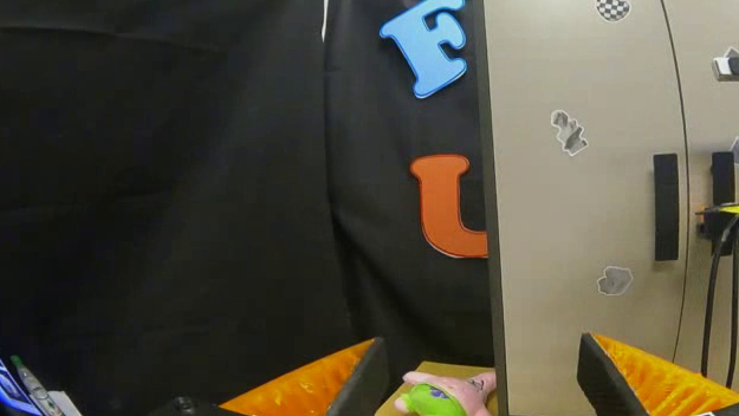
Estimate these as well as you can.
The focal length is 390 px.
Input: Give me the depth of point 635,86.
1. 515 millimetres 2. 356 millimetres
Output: 2.
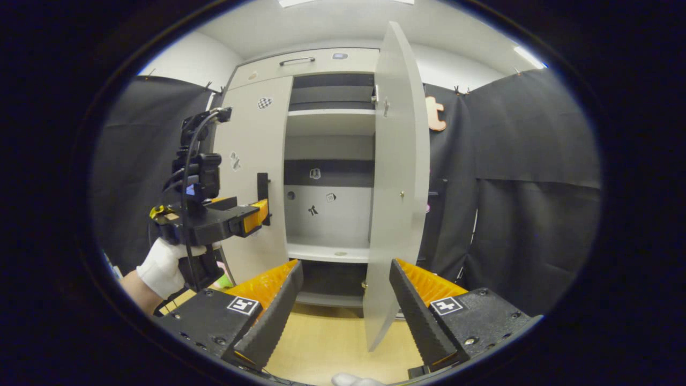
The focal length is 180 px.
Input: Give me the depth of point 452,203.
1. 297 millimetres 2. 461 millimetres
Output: 1.
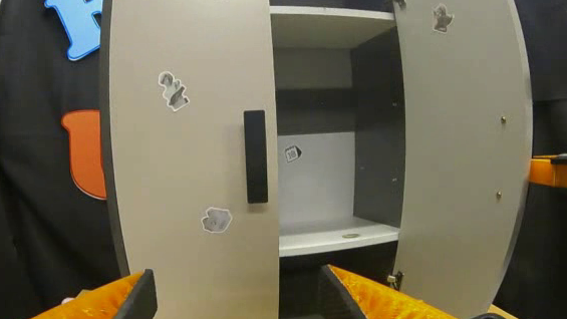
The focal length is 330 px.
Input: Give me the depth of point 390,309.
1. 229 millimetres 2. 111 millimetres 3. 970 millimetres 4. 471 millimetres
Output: 2.
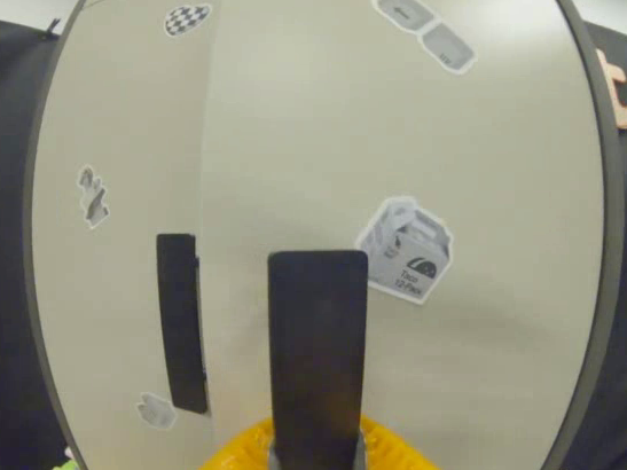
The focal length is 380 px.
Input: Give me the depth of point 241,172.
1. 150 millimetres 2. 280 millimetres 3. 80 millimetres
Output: 1.
